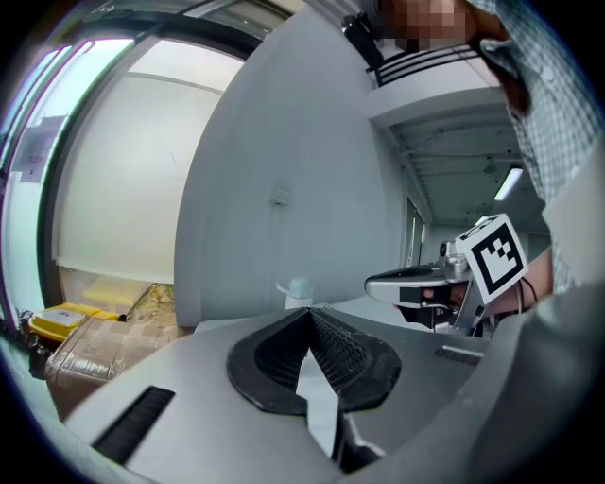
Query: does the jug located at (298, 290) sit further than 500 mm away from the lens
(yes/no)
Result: No
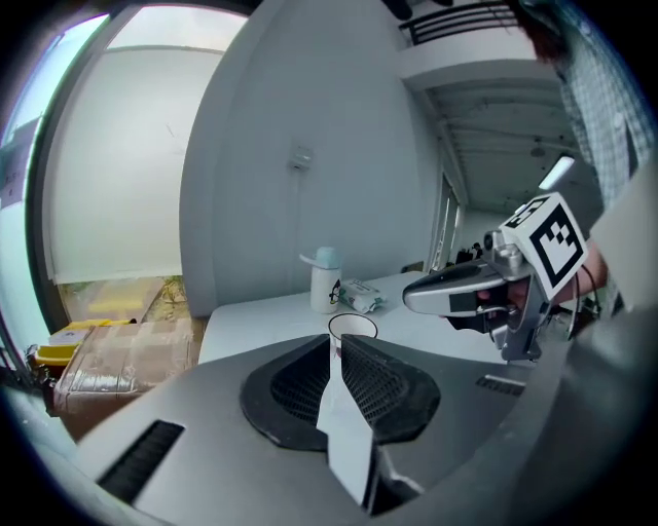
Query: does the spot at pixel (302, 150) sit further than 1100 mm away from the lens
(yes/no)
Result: No
